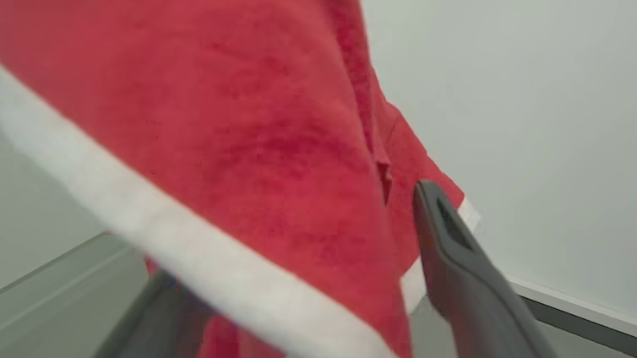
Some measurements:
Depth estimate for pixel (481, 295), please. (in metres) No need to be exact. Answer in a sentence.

The distance from the camera to pixel (481, 295) is 0.07 m.

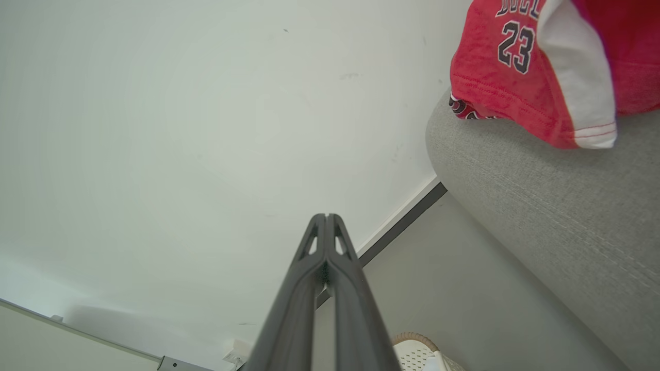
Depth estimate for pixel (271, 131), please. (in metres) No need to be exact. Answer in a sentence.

The distance from the camera to pixel (271, 131) is 0.62 m.

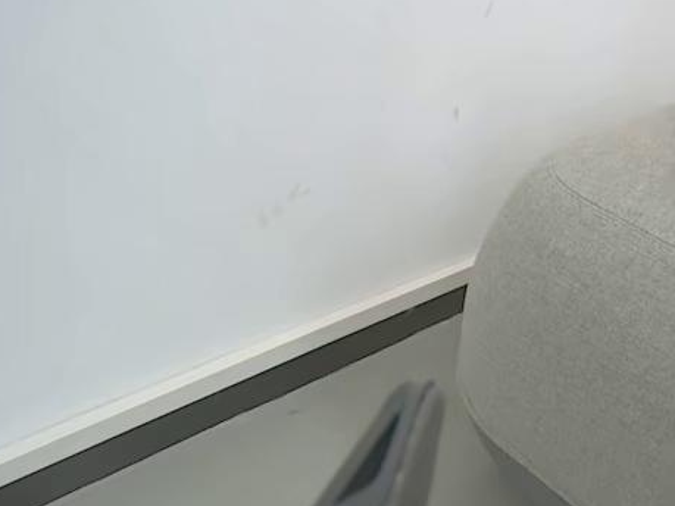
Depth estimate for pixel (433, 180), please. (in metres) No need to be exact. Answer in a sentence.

The distance from the camera to pixel (433, 180) is 0.76 m.

